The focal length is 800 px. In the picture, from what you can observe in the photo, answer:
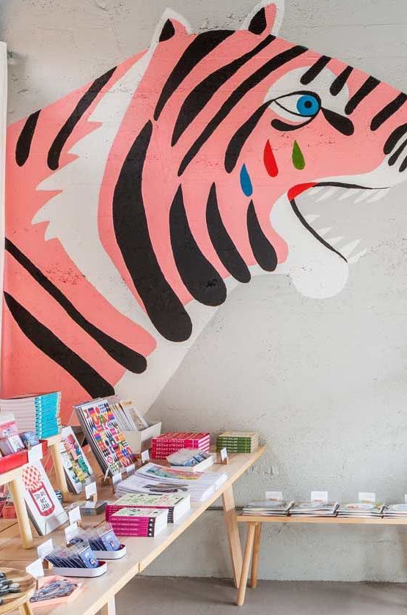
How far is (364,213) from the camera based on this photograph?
431 centimetres

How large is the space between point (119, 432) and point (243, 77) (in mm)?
2061

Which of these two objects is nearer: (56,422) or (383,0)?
(56,422)

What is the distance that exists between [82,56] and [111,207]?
2.87 feet

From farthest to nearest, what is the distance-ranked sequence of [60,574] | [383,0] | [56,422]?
1. [383,0]
2. [56,422]
3. [60,574]

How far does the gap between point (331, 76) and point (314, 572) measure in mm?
2694

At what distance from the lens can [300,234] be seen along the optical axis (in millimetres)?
4344

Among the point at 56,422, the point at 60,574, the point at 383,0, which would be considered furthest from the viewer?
the point at 383,0

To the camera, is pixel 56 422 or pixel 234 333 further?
pixel 234 333

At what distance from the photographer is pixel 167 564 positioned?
4.46 m

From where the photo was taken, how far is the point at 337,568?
432 cm

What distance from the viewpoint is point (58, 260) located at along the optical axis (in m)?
4.57

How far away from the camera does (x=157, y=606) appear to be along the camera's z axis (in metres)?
4.01

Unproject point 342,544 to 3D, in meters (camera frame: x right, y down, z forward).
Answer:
(0.75, 1.27, 4.31)

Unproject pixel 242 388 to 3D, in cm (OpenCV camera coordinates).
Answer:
(21, 45, 443)

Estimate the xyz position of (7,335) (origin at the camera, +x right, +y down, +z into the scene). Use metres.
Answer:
(-1.12, 0.16, 4.60)

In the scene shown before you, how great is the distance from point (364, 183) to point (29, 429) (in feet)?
7.42

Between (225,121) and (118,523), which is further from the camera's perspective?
(225,121)

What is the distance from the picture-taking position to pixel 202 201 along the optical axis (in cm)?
444

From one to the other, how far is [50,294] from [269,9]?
200 cm

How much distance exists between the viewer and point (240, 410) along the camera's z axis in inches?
175

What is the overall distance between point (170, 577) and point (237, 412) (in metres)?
0.98

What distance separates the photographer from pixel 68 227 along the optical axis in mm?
4558
